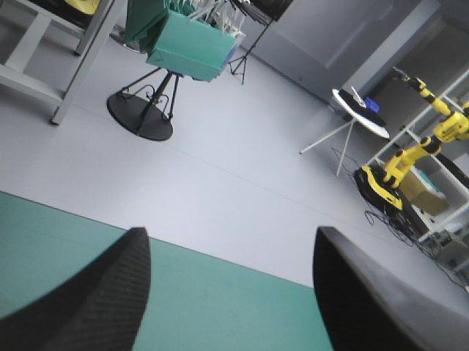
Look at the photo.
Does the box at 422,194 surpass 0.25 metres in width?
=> Yes.
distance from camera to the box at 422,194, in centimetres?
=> Depth: 419.0 centimetres.
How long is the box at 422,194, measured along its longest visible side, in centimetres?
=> 57.5 centimetres end to end.
